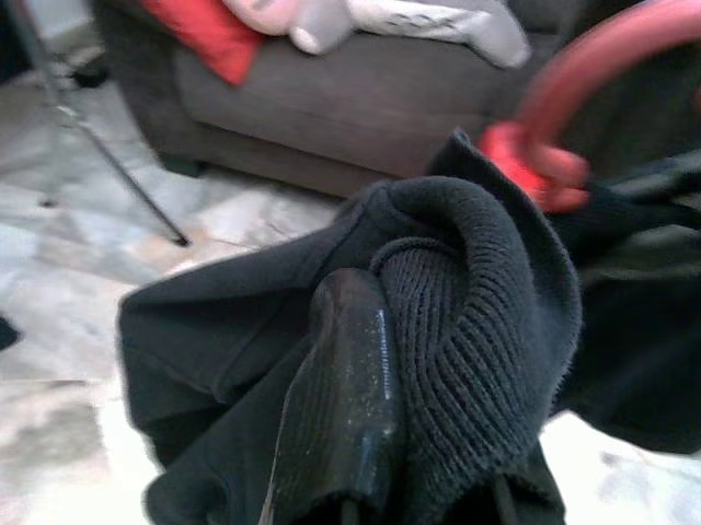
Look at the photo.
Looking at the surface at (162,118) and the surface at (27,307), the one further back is the surface at (162,118).
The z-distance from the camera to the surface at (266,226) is 106.7 cm.
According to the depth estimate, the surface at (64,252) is 95.4 cm from the camera.
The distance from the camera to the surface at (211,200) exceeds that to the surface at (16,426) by 37.2 cm.
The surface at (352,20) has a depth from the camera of 90.1 cm.
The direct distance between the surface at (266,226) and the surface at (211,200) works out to 16.5 cm.
